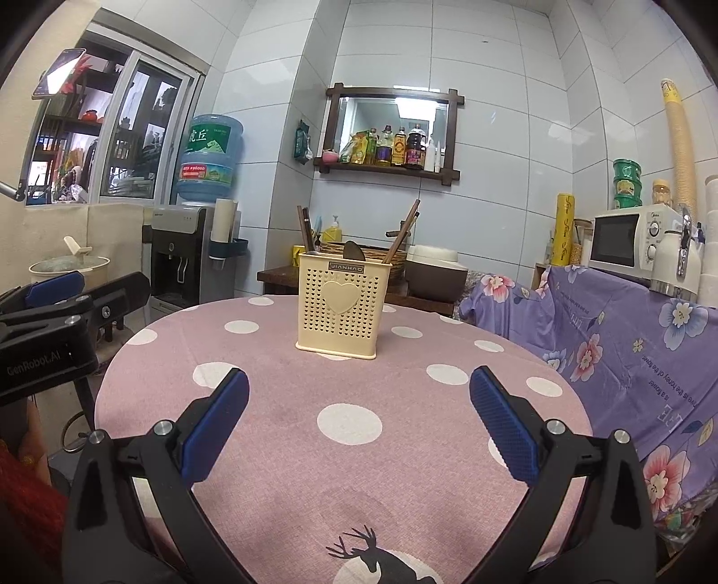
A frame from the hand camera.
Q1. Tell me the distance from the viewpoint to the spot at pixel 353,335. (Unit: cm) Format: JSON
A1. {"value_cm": 43.3}

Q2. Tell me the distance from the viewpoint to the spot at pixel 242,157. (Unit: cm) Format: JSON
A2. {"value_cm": 110.6}

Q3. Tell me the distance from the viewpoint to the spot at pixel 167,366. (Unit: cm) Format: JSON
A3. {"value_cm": 30.2}

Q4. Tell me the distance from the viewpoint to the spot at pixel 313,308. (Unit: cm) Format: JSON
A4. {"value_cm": 42.8}

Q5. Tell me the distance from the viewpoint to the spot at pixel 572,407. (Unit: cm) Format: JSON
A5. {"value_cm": 29.5}

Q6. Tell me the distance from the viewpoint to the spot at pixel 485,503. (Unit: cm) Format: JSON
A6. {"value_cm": 15.9}

